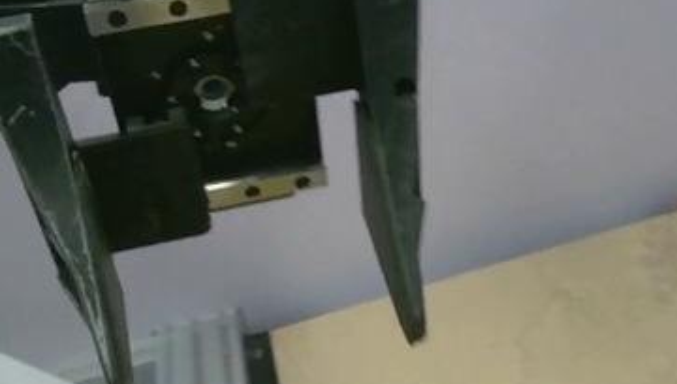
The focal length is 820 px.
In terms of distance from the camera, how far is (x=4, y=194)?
75.1cm

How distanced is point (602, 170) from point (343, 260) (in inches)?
11.19

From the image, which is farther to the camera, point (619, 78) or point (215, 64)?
point (619, 78)

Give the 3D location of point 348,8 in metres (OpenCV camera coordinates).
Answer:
(0.003, -0.061, 0.276)

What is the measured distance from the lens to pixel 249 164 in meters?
0.321

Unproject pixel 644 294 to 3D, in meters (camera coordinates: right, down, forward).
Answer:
(0.291, 0.098, 0.777)

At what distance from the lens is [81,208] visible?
0.260 metres

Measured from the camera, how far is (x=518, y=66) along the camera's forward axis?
0.769 meters

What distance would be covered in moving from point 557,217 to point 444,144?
0.165 m

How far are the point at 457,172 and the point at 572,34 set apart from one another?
0.551ft

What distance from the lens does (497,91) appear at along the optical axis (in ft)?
2.561

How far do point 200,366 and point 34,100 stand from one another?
58.6 cm

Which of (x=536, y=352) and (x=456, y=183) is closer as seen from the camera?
(x=536, y=352)

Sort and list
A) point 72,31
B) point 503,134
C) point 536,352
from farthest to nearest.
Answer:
point 503,134 > point 536,352 > point 72,31

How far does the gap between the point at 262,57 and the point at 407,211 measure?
73 mm

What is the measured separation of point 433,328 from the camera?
803mm

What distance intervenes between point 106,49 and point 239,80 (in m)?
0.047

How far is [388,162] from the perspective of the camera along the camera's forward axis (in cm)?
27.0

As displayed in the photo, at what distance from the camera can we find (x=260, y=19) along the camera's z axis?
27.5 centimetres

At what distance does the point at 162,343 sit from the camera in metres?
0.841

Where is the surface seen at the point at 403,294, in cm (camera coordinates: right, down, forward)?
(2.1, 3.4, 26.6)

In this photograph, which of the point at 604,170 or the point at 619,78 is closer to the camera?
the point at 619,78

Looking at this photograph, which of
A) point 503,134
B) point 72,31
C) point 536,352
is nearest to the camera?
point 72,31
